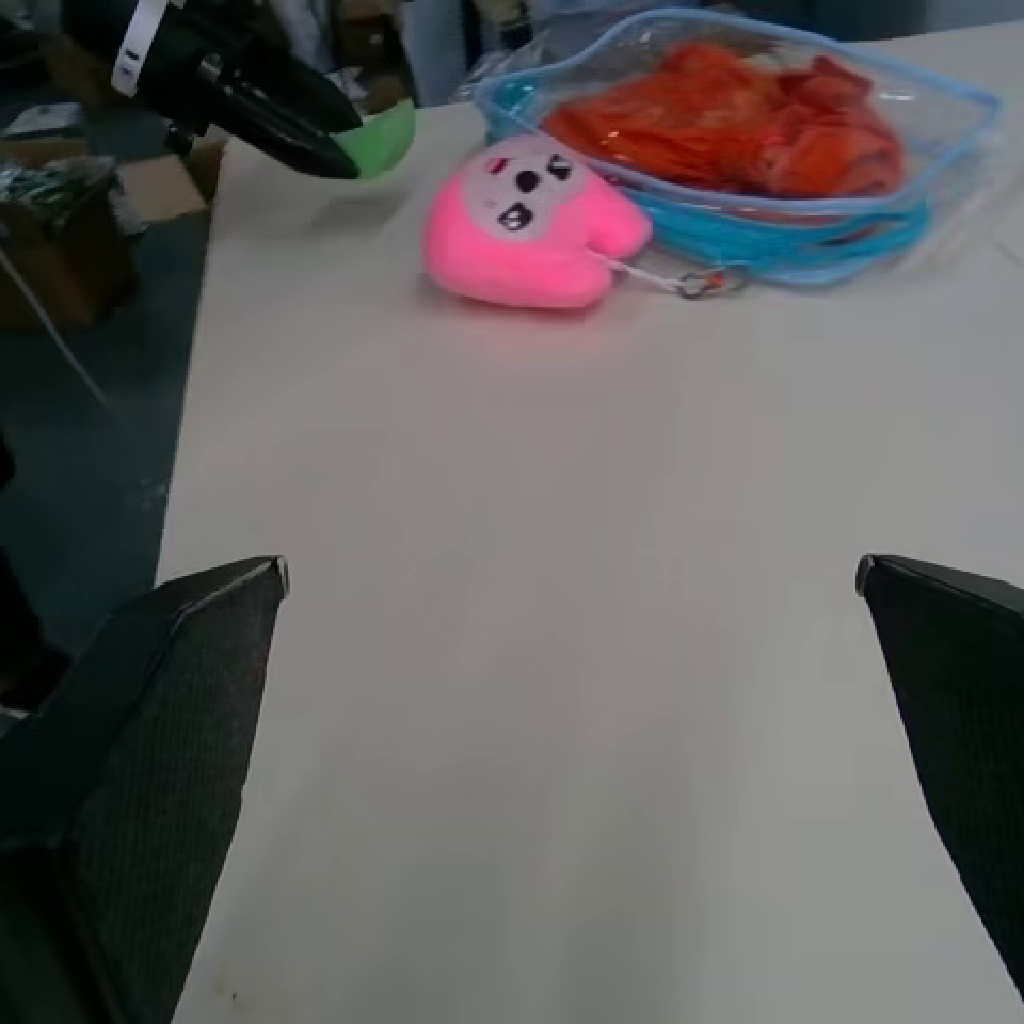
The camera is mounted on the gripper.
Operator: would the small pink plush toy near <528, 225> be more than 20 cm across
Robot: no
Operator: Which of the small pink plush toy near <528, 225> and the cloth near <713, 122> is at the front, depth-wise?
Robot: the small pink plush toy
